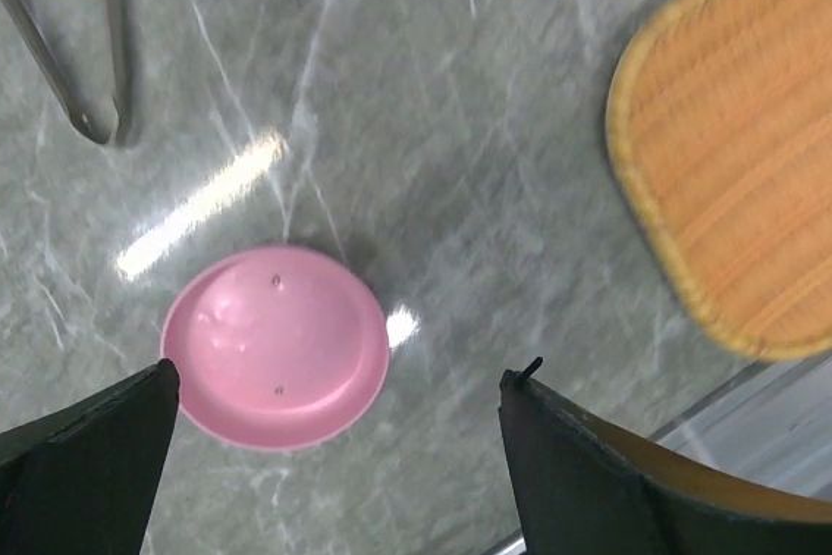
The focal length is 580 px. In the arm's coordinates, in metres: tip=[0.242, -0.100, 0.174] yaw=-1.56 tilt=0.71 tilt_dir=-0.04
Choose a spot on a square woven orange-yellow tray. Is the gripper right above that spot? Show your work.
Square woven orange-yellow tray: at (719, 106)
Where the gripper would land: (336, 297)
Gap right in the image ≈ 0.192 m
Gap up in the image ≈ 0.100 m
Image right, in the arm's axes = (cos(yaw), sin(yaw)) = (cos(-1.56), sin(-1.56)) = (0.011, -1.000)
Image up, in the arm's axes = (-sin(yaw), cos(yaw)) = (1.000, 0.011)
Move = gap right × image right + gap up × image up = 0.192 × (0.011, -1.000) + 0.100 × (1.000, 0.011) = (0.102, -0.191) m
Goal = tip + move = (0.242, -0.100) + (0.102, -0.191) = (0.344, -0.291) m
Distance to move = √(0.102² + (-0.191)²) = 0.217 m
Lined up (within 0.02 m)? 0.217 ≥ 0.02, so no
